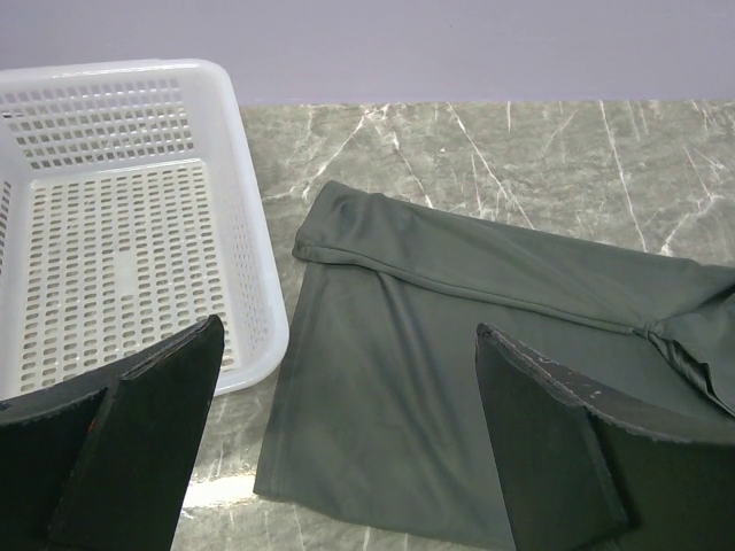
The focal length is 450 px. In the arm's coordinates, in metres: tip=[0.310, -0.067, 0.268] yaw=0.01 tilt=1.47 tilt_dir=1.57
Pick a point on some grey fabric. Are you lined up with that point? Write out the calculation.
Grey fabric: at (376, 442)
Spot straight below the gripper: (322, 474)
Offset right in the image ≈ 0.043 m
Offset up in the image ≈ 0.027 m
Image right, in the arm's axes = (cos(yaw), sin(yaw)) = (cos(0.01), sin(0.01)) = (1.000, 0.010)
Image up, in the arm's axes = (-sin(yaw), cos(yaw)) = (-0.010, 1.000)
Move = offset right * image right + offset up * image up = 0.043 * (1.000, 0.010) + 0.027 * (-0.010, 1.000) = (0.043, 0.027) m
Goal = tip + move = (0.310, -0.067) + (0.043, 0.027) = (0.353, -0.040) m
Distance to move = sqrt(0.043^2 + 0.027^2) = 0.051 m
Lined up (within 0.02 m)? 0.051 >= 0.02, so no
